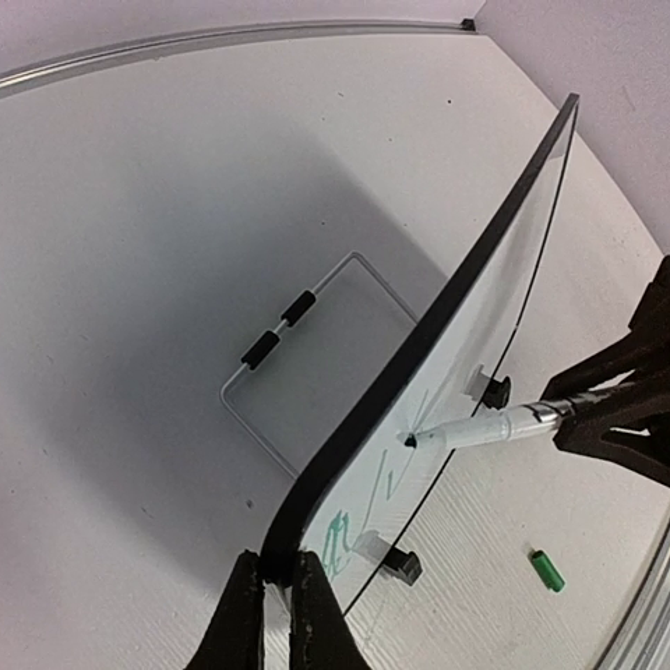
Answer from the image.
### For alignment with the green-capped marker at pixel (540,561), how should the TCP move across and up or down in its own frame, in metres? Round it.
right 0.21, down 0.22

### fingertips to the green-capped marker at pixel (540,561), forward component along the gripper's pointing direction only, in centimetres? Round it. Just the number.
14

